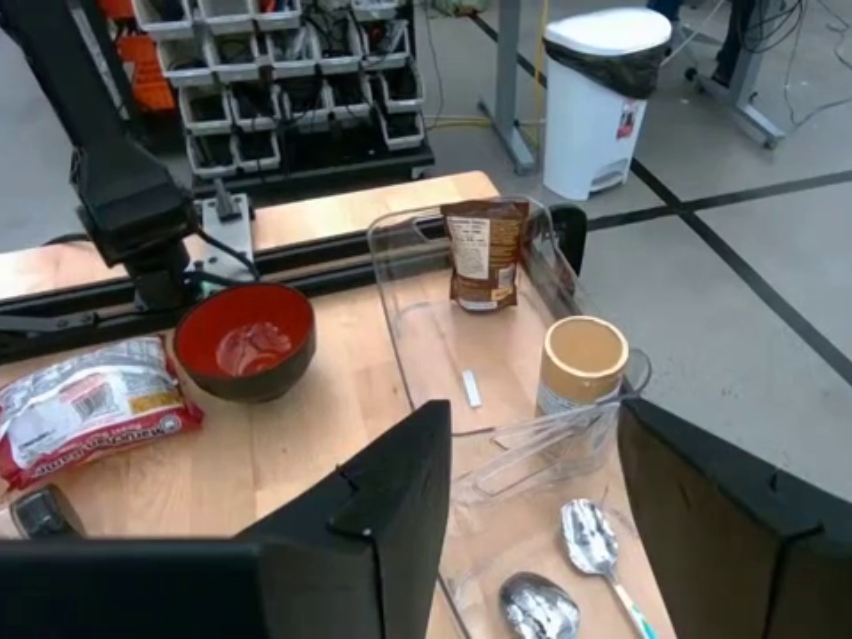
Question: Treated as a south-up map, would the tan-lidded cup seen at <584, 361> lie to the north of the small brown pouch seen at <485, 254>?
Answer: Yes

Question: If pixel rows were numbered from the bottom of the photo upward, which of the tan-lidded cup seen at <584, 361> or the small brown pouch seen at <485, 254> would sit on a lower-numbered row?
Answer: The tan-lidded cup

